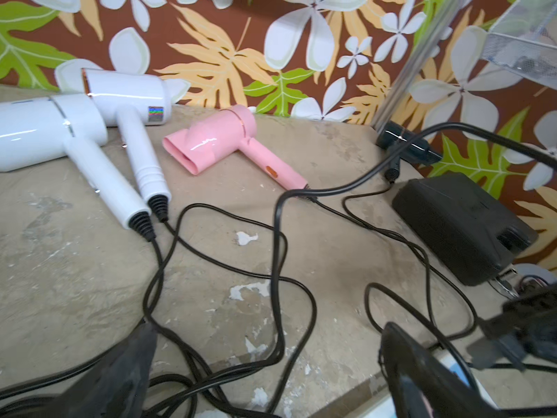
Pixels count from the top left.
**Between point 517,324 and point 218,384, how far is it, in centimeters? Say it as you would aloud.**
twenty-one centimetres

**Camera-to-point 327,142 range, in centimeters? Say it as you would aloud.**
fifty-nine centimetres

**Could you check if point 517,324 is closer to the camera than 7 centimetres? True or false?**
false

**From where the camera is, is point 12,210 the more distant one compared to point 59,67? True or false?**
false

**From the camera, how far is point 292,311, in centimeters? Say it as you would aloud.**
twenty-seven centimetres

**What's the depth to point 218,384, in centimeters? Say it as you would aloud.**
twenty centimetres

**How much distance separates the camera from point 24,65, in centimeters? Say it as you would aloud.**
thirty-eight centimetres

